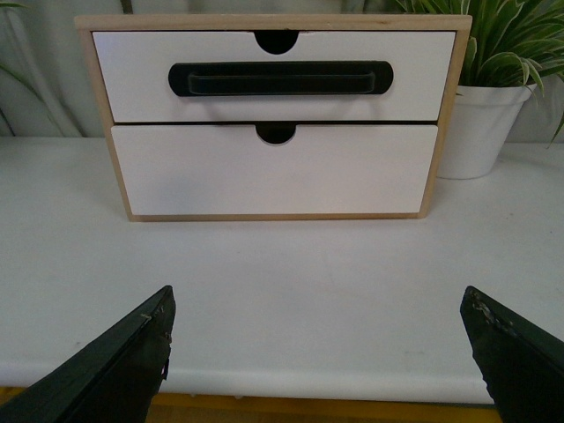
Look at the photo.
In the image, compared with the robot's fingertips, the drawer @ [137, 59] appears higher.
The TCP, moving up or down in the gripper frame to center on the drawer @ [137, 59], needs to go 1.4 inches up.
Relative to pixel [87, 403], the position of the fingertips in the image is higher.
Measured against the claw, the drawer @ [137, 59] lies left.
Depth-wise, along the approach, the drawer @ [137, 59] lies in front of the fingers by 10.2 inches.
